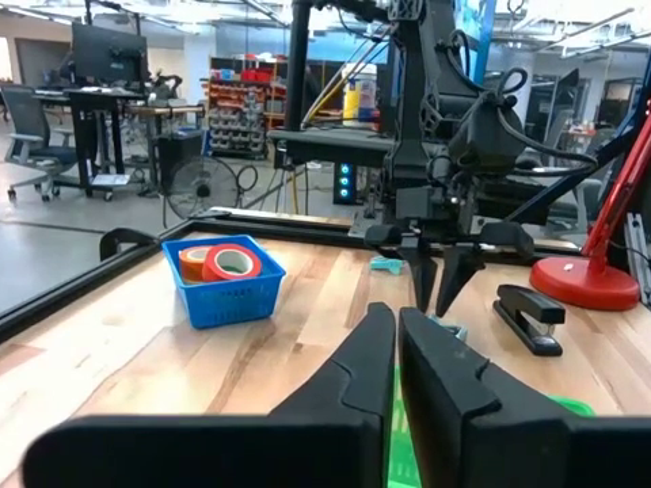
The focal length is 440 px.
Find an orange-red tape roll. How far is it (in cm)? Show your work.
Position in the image: (233, 263)
Endpoints: (204, 262), (261, 262)
Size in pixels = 261 - 204 = 57 px
True size ≈ 6.2 cm
Distance from the camera = focal length * true size / size in pixels = 440 * 6.2 / 57 = 47.9 cm
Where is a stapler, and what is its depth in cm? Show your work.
Position in the image: (520, 300)
Endpoints: (517, 333), (551, 299)
Size in pixels = sqrt((551 - 517)^2 + (333 - 299)^2) = 48 px
True size ≈ 5.4 cm
Distance from the camera = focal length * true size / size in pixels = 440 * 5.4 / 48 = 49.5 cm
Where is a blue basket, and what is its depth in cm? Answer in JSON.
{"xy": [221, 302], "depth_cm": 44.8}
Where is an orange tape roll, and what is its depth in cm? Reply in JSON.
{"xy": [191, 256], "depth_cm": 48.8}
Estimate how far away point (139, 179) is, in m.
3.541
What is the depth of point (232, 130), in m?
3.806
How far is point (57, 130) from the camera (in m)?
3.479
